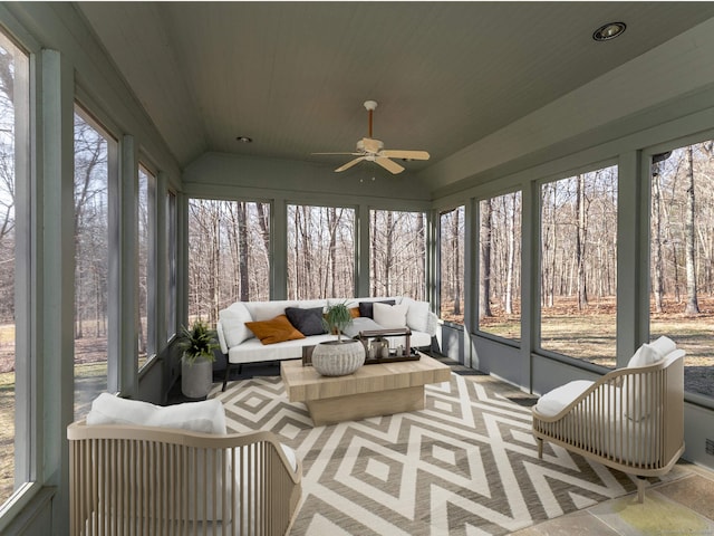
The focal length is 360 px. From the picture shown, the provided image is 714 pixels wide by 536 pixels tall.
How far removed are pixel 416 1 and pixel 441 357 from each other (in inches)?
181

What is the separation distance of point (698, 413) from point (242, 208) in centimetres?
517

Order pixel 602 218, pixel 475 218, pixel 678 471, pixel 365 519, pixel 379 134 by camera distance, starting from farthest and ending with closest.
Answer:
pixel 475 218 → pixel 379 134 → pixel 602 218 → pixel 678 471 → pixel 365 519

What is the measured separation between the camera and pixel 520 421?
3232 mm

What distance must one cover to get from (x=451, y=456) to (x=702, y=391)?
186 centimetres

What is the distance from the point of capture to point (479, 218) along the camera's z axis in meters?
5.04

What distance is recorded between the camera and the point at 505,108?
3461 millimetres

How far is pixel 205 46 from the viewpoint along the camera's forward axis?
8.13ft

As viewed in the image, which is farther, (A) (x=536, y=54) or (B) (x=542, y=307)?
(B) (x=542, y=307)

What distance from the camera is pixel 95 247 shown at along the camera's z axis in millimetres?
2246

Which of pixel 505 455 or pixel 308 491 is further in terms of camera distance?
pixel 505 455

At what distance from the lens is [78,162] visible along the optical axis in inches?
78.7

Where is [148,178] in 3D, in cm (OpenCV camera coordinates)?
(-200, -86, 350)

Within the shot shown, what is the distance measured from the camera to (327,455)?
2.66 m

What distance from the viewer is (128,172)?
265cm

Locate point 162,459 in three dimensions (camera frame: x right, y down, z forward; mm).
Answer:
(-647, 636, 1207)

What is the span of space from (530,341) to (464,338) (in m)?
1.20

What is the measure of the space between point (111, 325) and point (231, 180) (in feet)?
9.72

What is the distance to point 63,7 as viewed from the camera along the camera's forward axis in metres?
1.60

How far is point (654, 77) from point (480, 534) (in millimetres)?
3159

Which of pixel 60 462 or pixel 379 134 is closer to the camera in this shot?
pixel 60 462

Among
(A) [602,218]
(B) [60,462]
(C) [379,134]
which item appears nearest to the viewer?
(B) [60,462]

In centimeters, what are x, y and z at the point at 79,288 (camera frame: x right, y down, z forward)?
(-154, 11, 202)
